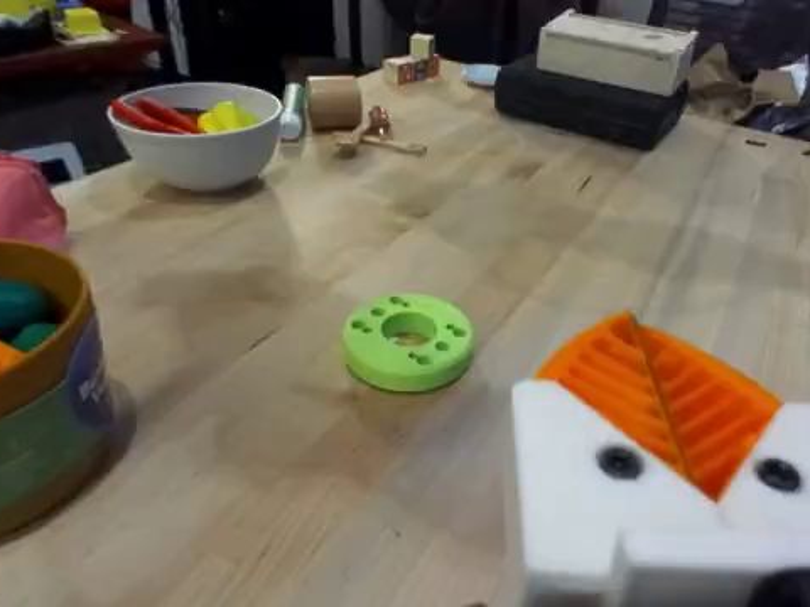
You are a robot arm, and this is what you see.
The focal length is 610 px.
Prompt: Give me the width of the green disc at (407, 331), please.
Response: I'd estimate 83 mm.

